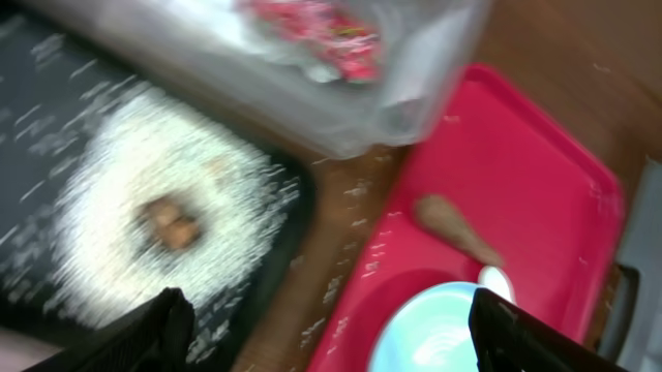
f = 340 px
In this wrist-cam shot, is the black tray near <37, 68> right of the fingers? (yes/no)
No
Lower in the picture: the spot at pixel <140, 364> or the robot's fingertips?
The spot at pixel <140, 364>
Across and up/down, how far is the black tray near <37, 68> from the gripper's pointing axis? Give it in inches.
8.2 left, 1.7 up
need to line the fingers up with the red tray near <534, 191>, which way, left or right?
right
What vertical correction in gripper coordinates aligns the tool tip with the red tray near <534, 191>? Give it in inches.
4.1 down
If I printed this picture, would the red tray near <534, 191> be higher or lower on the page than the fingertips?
Higher
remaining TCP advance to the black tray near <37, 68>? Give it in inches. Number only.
7.0
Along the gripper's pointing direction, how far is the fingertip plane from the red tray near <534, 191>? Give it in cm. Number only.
27.9
